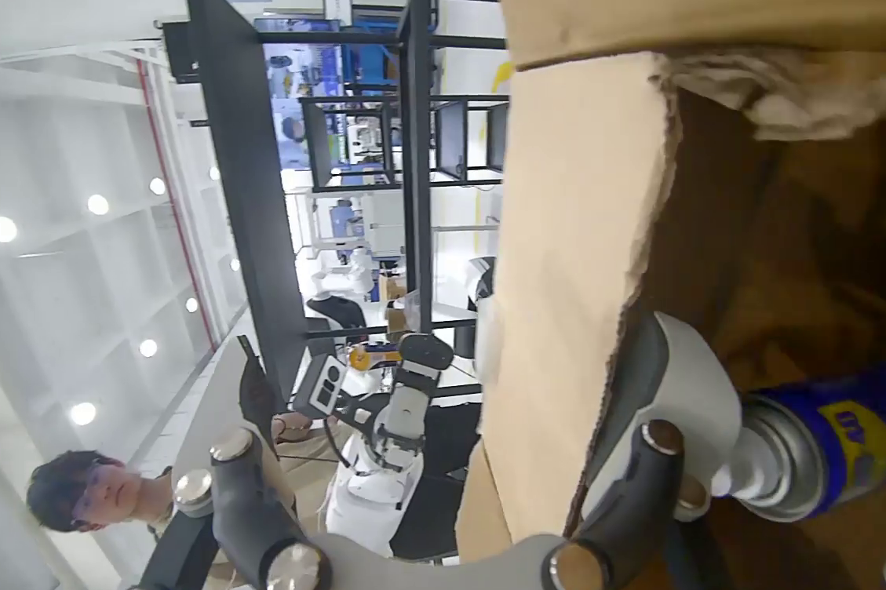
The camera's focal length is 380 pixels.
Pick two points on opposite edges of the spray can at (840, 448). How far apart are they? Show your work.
Real size: about 3.8 cm
Endpoints: (824, 380), (852, 498)
Size in pixels = sqrt((852 - 824)^2 + (498 - 380)^2) = 121 px
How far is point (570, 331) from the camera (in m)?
0.115
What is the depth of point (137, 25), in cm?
252.2
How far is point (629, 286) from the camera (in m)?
0.084
